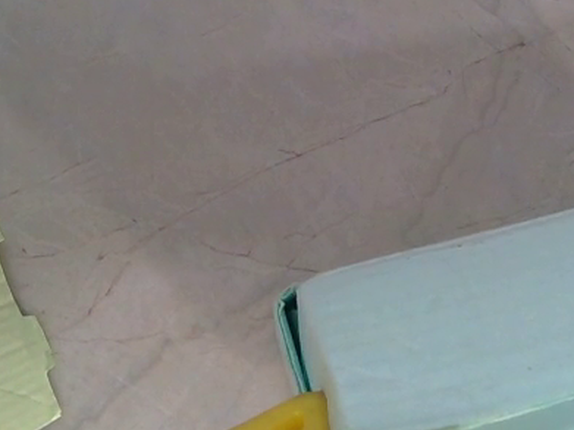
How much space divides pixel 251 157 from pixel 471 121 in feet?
0.272

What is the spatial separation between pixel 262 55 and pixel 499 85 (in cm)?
9.0

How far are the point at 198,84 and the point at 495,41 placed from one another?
11.2 centimetres

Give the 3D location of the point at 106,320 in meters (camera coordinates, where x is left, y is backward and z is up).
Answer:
(0.061, -0.200, -0.036)

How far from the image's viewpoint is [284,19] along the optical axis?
0.209 meters

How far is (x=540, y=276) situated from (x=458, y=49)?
14.0 centimetres

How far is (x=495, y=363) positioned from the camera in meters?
0.082

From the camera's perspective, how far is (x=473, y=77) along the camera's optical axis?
21.2 centimetres

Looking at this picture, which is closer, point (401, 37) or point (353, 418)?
point (353, 418)

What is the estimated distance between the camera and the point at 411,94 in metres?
0.210

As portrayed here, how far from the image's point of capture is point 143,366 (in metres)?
0.200

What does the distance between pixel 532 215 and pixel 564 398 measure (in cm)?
14.4

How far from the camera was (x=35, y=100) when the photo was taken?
0.203 meters

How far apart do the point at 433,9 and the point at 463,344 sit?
16.2 centimetres

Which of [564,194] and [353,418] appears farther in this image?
[564,194]

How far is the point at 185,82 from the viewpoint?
206 mm

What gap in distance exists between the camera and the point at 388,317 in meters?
0.092

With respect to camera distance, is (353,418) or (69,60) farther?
(69,60)

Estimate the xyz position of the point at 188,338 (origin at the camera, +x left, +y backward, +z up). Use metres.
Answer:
(0.033, -0.201, -0.042)

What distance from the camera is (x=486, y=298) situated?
0.092 meters

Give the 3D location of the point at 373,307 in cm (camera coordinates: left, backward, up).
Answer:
(-1.4, -9.4, -1.5)
